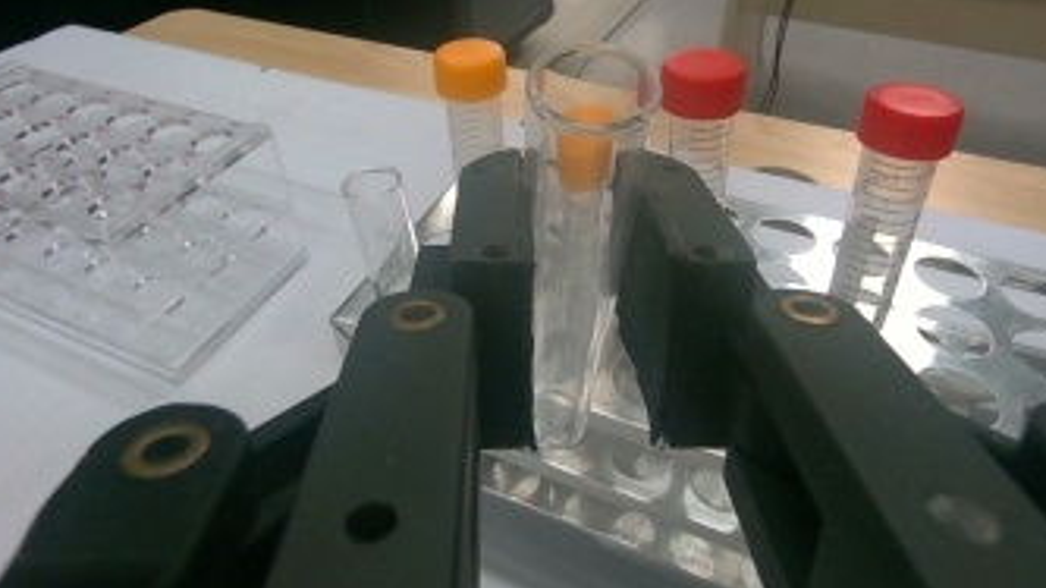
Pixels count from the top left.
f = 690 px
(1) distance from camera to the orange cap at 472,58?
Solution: 19.4 cm
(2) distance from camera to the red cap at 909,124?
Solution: 15.2 cm
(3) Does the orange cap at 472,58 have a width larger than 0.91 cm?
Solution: yes
